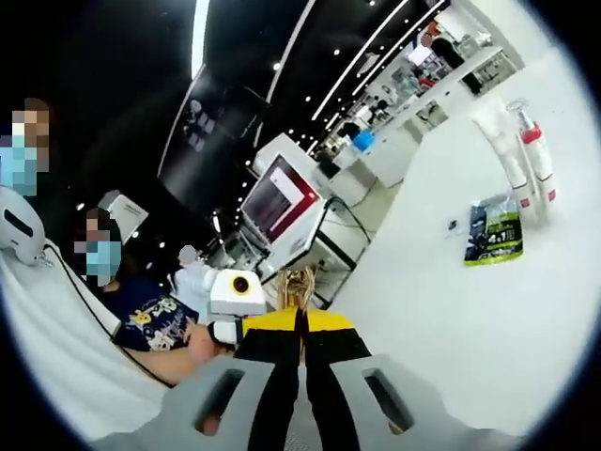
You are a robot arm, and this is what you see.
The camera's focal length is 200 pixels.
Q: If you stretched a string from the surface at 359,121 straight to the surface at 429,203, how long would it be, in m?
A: 4.98
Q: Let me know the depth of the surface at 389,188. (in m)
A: 3.00
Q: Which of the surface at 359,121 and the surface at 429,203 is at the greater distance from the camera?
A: surface at 359,121
